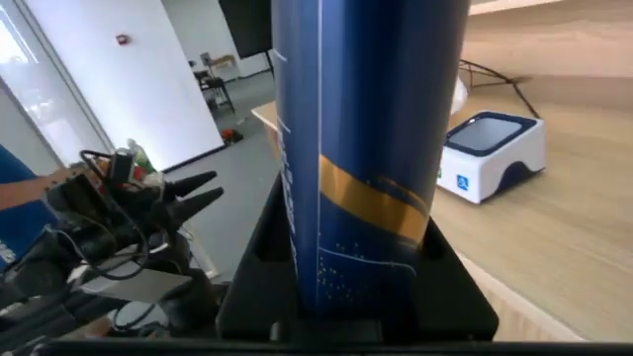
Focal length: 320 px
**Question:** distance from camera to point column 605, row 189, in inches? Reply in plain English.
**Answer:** The estimated depth of point column 605, row 189 from the camera is 13.1in.

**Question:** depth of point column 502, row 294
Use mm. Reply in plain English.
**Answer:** Measured from the camera, point column 502, row 294 is 273mm away.

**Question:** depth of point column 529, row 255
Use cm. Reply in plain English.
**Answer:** Measured from the camera, point column 529, row 255 is 29.2cm away.

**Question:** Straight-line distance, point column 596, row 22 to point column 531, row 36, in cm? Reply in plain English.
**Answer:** The vector from point column 596, row 22 to point column 531, row 36 has a length of 11.8cm.

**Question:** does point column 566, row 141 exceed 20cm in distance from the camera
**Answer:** yes

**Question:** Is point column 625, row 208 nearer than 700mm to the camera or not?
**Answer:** yes

